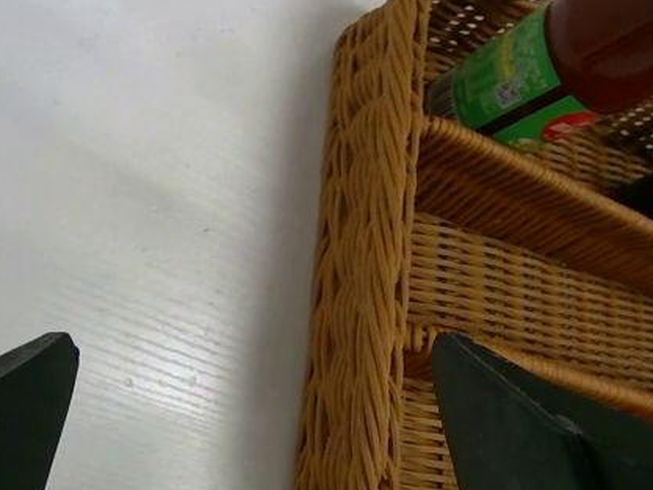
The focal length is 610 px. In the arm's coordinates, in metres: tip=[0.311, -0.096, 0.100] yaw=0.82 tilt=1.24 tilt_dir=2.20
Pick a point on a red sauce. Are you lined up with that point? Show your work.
Red sauce: at (625, 21)
Where the gripper would land if it went straight down: (141, 391)
Gap right in the picture ≈ 0.124 m
Gap up in the picture ≈ 0.119 m
Picture right, in the arm's axes = (cos(yaw), sin(yaw)) = (cos(0.82), sin(0.82)) = (0.682, 0.731)
Picture up, in the arm's axes = (-sin(yaw), cos(yaw)) = (-0.731, 0.682)
Move = gap right × picture right + gap up × picture up = 0.124 × (0.682, 0.731) + 0.119 × (-0.731, 0.682) = (-0.002, 0.172) m
Goal = tip + move = (0.311, -0.096) + (-0.002, 0.172) = (0.309, 0.076) m
Distance to move = √((-0.002)² + 0.172²) = 0.172 m
Lined up (within 0.02 m)? 0.172 ≥ 0.02, so no
